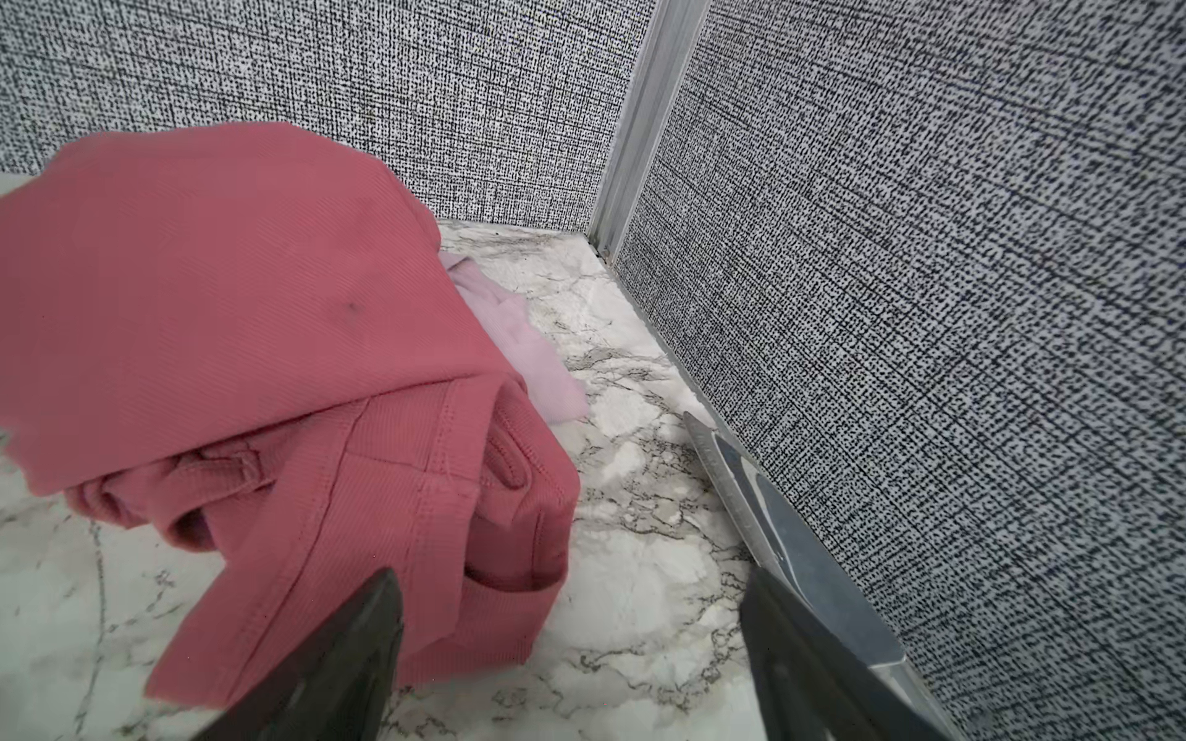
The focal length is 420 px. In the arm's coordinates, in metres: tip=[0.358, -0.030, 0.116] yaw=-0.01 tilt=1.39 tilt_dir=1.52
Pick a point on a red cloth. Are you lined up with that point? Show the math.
Red cloth: at (261, 389)
Going straight down, the gripper lands at: (498, 728)
Error right in the picture ≈ -0.104 m
Error up in the picture ≈ 0.065 m
Picture right, in the arm's axes = (cos(yaw), sin(yaw)) = (cos(-0.01), sin(-0.01)) = (1.000, -0.010)
Picture up, in the arm's axes = (-sin(yaw), cos(yaw)) = (0.010, 1.000)
Move = error right × picture right + error up × picture up = -0.104 × (1.000, -0.010) + 0.065 × (0.010, 1.000) = (-0.103, 0.066) m
New position = tip + move = (0.358, -0.030) + (-0.103, 0.066) = (0.255, 0.036) m
Length of the move = √((-0.103)² + 0.066²) = 0.122 m
Lined up (within 0.02 m)? 0.122 ≥ 0.02, so no
